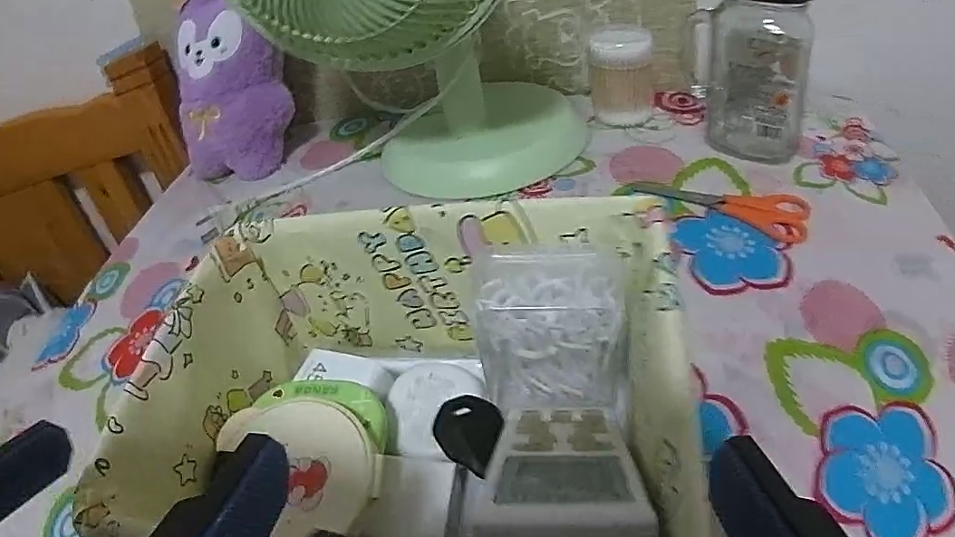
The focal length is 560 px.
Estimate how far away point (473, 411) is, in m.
0.228
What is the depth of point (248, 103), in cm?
45.1
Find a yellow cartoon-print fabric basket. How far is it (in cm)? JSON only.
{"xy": [159, 393], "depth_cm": 18.5}
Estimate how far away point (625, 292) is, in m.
0.204
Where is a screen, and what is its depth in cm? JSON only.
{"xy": [562, 484], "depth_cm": 14.1}
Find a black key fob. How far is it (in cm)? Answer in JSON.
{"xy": [467, 429], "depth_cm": 22.1}
